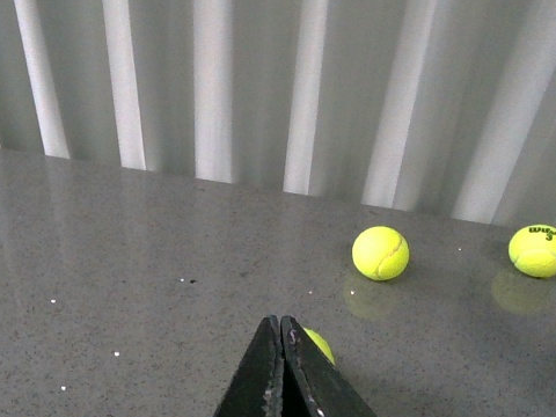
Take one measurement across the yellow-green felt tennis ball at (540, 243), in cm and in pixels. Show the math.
Physical size: about 6.6 cm
Edges: (540, 225), (540, 277)
Size in the image = 277 - 225 = 52 px
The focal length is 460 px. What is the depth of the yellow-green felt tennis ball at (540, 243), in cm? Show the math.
Distance = focal length * physical size / size in the image = 460 * 6.6 / 52 = 58.4 cm
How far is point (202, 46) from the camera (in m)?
0.676
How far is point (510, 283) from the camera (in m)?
0.581
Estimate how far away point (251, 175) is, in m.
0.775
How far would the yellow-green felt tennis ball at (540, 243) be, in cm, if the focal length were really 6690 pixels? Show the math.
Distance = focal length * physical size / size in the image = 6690 * 6.6 / 52 = 849.1 cm
